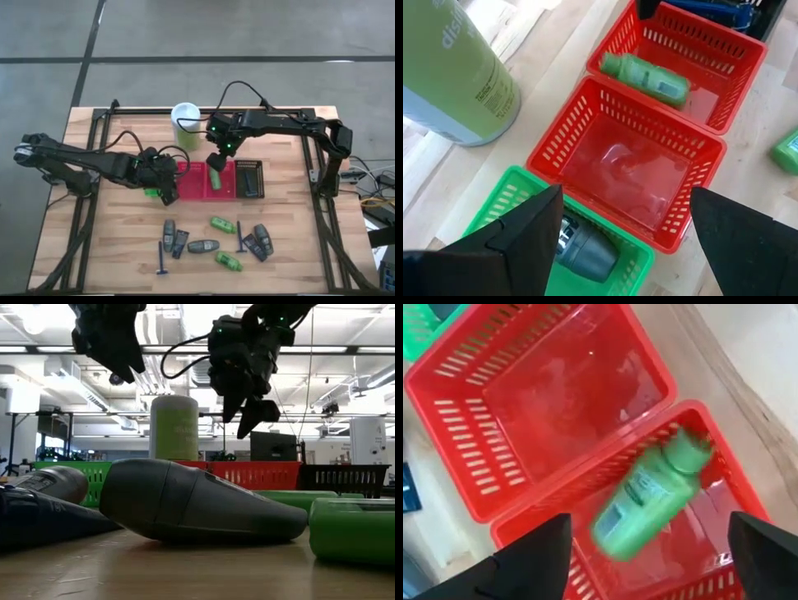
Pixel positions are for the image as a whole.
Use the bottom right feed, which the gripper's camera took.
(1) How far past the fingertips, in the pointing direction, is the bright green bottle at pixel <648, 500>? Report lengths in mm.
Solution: 77 millimeters
